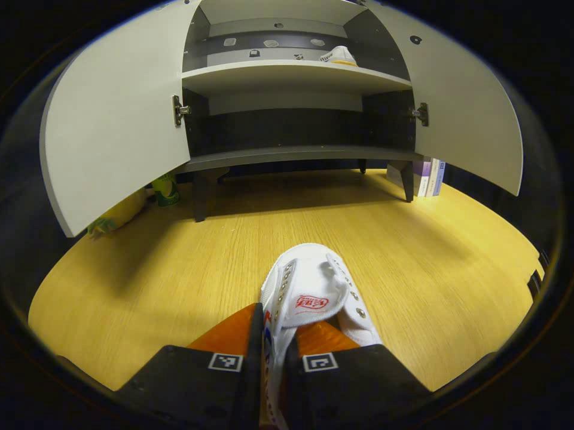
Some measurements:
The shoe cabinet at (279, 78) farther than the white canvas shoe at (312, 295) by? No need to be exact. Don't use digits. nineteen centimetres
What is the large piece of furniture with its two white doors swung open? It is a small cabinet with a shelf inside and dark legs.
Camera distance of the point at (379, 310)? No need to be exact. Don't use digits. sixteen centimetres
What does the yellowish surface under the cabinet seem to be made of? It seems to be made of wood or a wood-look material.
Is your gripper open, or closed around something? Closed around something
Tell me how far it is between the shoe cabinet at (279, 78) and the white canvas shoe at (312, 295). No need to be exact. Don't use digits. forty-six centimetres
